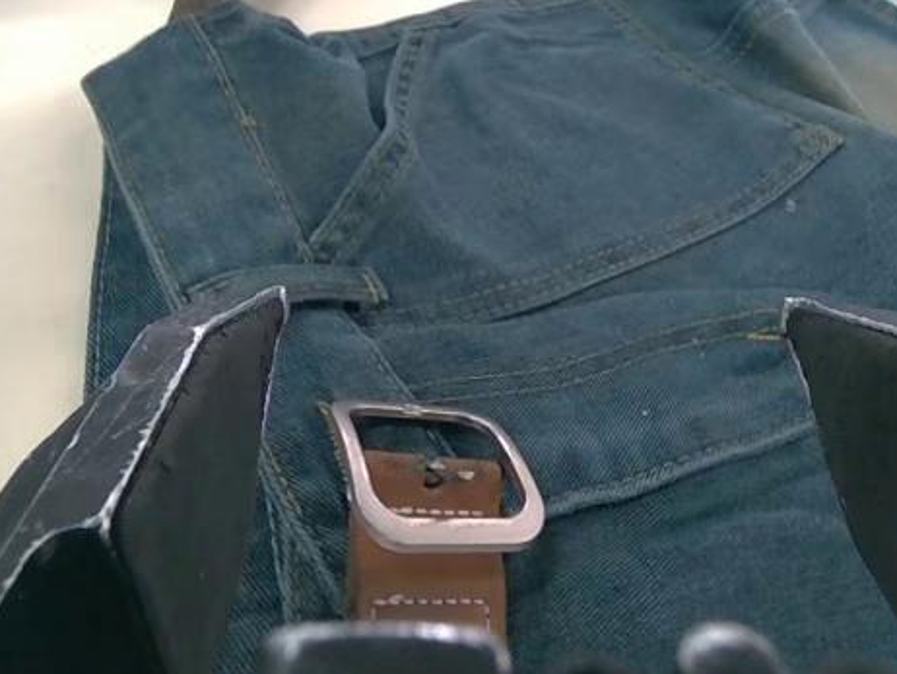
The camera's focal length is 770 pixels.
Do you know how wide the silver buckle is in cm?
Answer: roughly 3.9 centimetres
